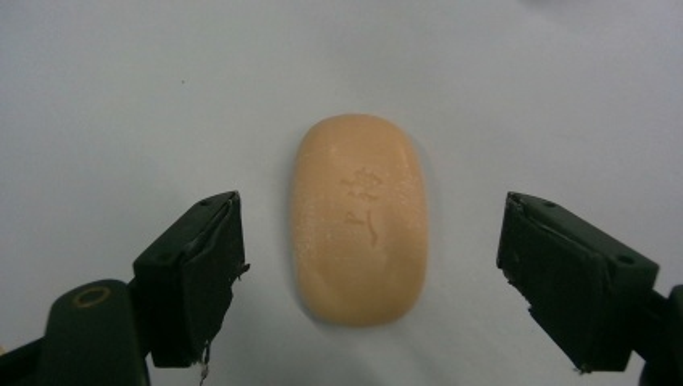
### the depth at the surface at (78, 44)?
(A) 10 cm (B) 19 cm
B

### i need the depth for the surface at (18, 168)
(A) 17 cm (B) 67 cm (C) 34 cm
A

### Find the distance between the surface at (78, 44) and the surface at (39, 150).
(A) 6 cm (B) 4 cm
A

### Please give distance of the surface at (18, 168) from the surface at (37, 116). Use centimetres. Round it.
3 cm

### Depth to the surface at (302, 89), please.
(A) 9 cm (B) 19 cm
B

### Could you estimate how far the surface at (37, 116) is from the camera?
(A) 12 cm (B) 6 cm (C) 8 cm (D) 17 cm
D

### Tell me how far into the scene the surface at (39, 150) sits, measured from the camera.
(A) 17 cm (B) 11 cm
A

